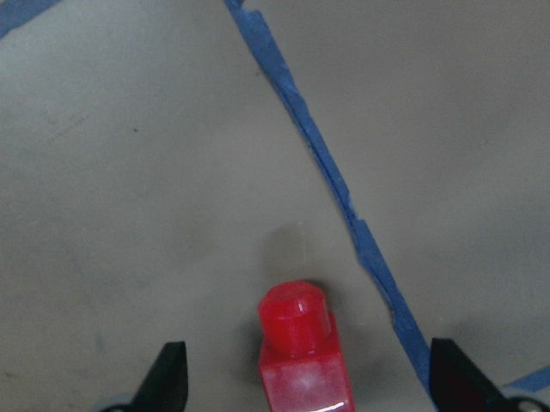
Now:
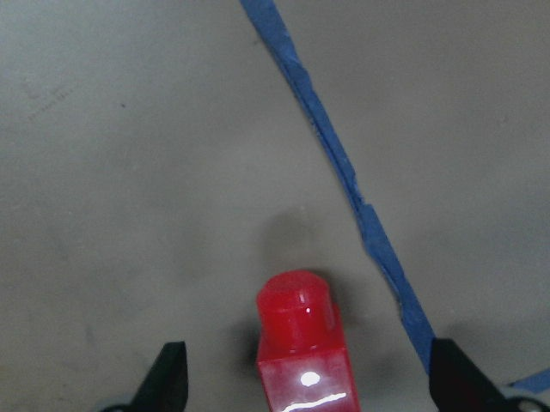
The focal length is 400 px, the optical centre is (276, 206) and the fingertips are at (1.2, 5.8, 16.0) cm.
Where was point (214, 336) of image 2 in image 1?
[218, 343]
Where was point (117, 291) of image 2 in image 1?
[126, 301]
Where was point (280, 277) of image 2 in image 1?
[280, 287]
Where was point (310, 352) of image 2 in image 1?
[308, 357]
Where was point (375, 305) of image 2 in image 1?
[368, 313]
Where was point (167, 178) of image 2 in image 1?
[174, 197]
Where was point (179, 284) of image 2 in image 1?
[184, 294]
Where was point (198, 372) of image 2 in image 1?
[204, 377]
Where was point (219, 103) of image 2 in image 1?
[223, 128]
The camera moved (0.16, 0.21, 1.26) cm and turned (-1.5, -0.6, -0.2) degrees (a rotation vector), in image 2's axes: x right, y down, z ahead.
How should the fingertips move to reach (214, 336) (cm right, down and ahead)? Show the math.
Same point in image 1: (218, 343)
Lens distortion: small
Corrected for the turn = (218, 343) rotated by (1.5, 0.6, 0.2) degrees = (222, 331)
Shift in x = 222 - 214 = 8 px, too small to triangulate
Estimated depth ≈ 16.8 cm
Right of the camera = (x - centre x) × depth / focal length = (214 - 276) × 16.8 / 400 = -2.6 cm
Down from the camera = (y - centre y) × depth / focal length = (336 - 206) × 16.8 / 400 = 5.5 cm
Offset = (right, down, depth) - fingertips = (-2.6, 5.5, 16.8) - (1.2, 5.8, 16.0) = (-3.8, -0.3, 0.8) cm
Between the fingers? maybe
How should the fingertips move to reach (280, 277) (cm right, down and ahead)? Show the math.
Same point in image 1: (280, 287)
Lens distortion: small
Corrected for the turn = (280, 287) rotated by (1.5, 0.6, 0.2) degrees = (284, 276)
Shift in x = 284 - 280 = 4 px, too small to triangulate
Estimated depth ≈ 15.1 cm
Right of the camera = (x - centre x) × depth / focal length = (280 - 276) × 15.1 / 400 = 0.2 cm
Down from the camera = (y - centre y) × depth / focal length = (277 - 206) × 15.1 / 400 = 2.7 cm
Offset = (right, down, depth) - fingertips = (0.2, 2.7, 15.1) - (1.2, 5.8, 16.0) = (-1.0, -3.1, -0.9) cm
Between the fingers? no
